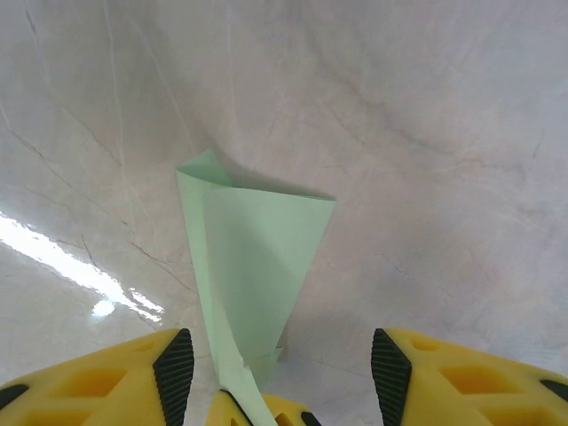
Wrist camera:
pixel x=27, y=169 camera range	4 inches
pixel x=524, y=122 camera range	8 inches
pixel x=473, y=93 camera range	7 inches
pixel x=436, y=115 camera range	7 inches
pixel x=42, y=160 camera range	4 inches
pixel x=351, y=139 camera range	6 inches
